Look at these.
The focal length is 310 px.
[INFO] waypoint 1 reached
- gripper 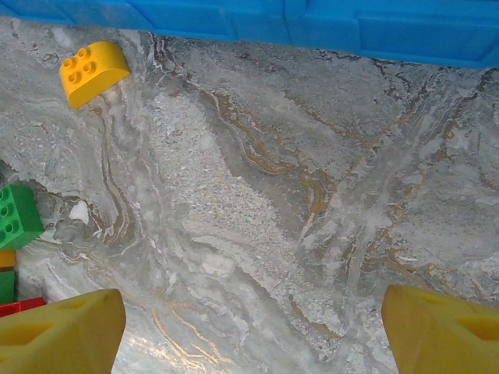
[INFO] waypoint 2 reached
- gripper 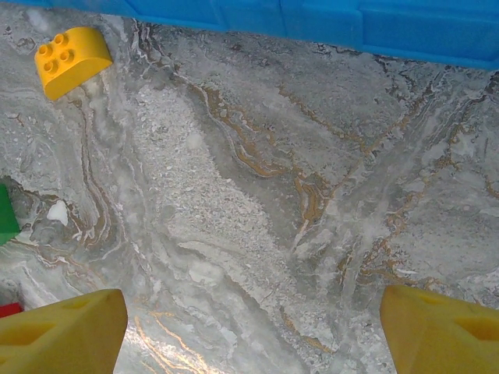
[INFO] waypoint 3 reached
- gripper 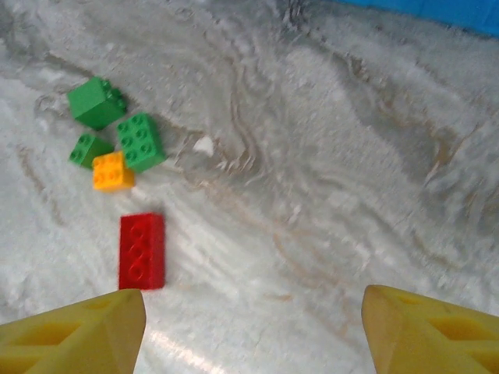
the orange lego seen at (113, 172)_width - 1.3 in
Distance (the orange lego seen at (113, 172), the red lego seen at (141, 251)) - 3.1 in
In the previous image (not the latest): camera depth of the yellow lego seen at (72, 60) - 9.1 in
